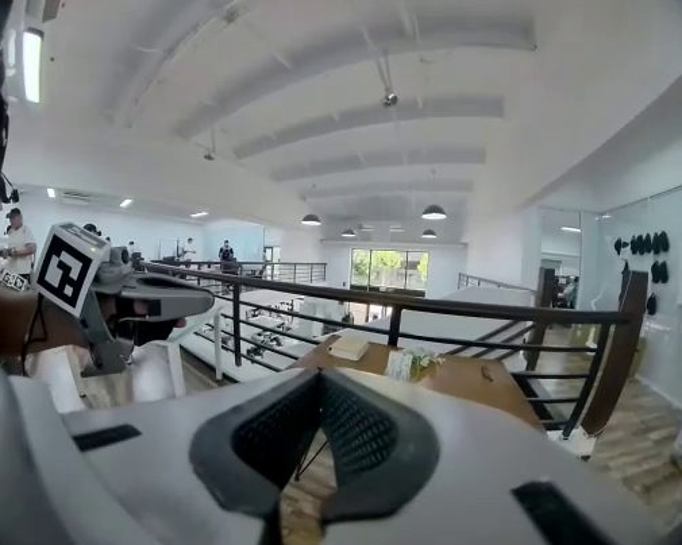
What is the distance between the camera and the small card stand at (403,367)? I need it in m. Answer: Looks like 0.742 metres.
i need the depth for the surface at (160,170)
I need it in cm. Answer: Around 287.4 centimetres.
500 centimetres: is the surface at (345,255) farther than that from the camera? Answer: Yes.
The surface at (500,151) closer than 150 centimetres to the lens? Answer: No.
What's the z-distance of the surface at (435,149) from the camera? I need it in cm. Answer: The camera is 386.2 centimetres from the surface at (435,149).
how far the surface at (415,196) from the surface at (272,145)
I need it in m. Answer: Approximately 4.372 metres.
